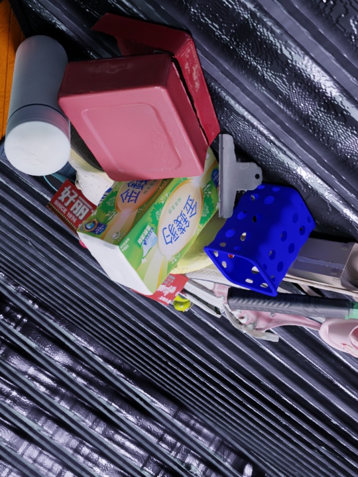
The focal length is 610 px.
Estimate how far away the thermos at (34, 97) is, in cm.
69.8
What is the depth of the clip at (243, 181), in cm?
74.5
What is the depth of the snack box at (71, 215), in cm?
96.5
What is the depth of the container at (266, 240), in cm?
77.4
